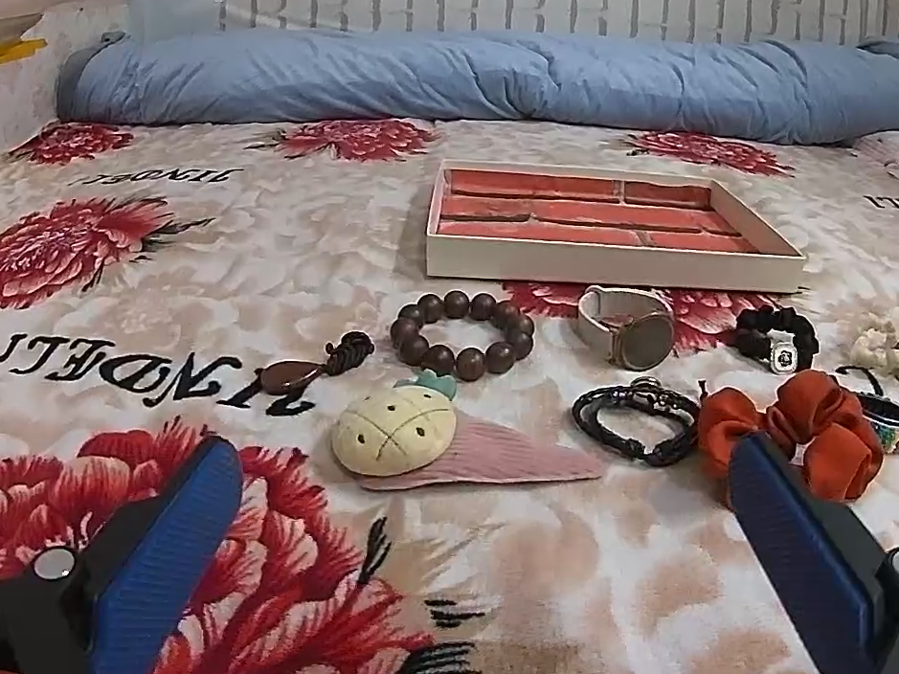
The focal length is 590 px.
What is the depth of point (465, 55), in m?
1.037
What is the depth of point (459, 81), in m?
1.020
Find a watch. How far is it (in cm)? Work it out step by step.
Position in the image: (617, 336)
Opposite edges: (576, 325), (674, 332)
Span in pixels = √((674 − 576)² + (332 − 325)²) = 98 px
Physical span ≈ 6.7 cm
Distance = focal length × physical span ÷ span in pixels = 590 × 6.7 ÷ 98 = 40.3 cm
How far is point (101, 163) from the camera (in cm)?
81.3
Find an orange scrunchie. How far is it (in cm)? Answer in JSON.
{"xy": [814, 410], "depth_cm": 26.0}
